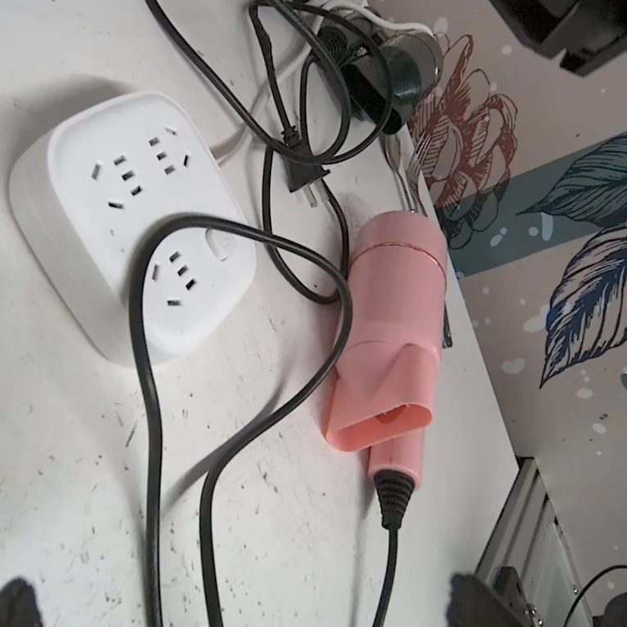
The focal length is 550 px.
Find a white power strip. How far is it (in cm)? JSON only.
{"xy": [120, 169], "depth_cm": 21.5}
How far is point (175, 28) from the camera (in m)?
0.32
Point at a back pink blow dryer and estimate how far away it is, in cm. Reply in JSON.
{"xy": [386, 370], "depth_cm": 31.1}
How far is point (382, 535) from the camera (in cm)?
35.1
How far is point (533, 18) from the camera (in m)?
0.24
